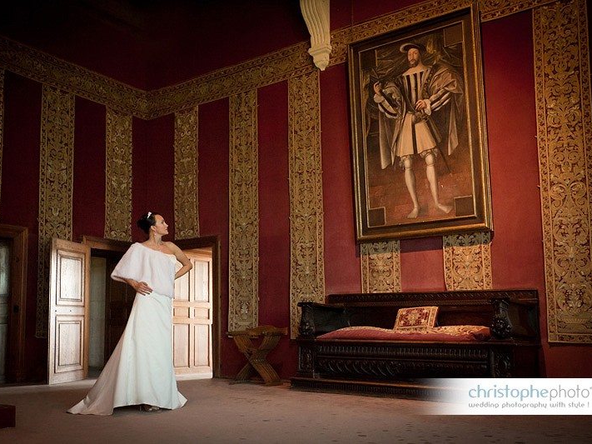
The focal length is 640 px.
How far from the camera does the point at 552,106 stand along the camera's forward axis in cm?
623

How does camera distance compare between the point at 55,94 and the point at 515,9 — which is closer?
the point at 515,9

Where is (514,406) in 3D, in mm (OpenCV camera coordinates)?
(1641, 1386, 4826)

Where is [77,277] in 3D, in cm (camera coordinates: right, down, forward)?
(-286, 73, 832)

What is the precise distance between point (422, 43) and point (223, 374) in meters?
4.72

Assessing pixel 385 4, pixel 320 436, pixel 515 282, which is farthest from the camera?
pixel 385 4

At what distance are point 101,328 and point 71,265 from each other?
12.2ft

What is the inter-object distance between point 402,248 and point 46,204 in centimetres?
468

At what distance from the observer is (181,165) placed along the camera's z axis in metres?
9.10

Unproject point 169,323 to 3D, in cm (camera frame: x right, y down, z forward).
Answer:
(-105, 84, 527)

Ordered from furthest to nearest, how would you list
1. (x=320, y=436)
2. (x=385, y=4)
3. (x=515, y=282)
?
1. (x=385, y=4)
2. (x=515, y=282)
3. (x=320, y=436)

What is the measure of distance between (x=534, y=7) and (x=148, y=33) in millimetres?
5683

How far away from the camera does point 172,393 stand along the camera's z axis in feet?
16.8

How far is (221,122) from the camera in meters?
8.80

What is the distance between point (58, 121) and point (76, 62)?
37.5 inches

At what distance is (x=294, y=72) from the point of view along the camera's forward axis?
322 inches

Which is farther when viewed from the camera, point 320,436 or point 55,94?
point 55,94

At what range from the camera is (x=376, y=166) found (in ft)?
23.8

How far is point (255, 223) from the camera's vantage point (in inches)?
324

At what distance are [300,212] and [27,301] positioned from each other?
3.65m

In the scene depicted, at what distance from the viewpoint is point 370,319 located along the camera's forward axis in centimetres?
712

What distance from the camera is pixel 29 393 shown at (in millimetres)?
6497

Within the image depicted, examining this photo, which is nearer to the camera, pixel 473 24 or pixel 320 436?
pixel 320 436
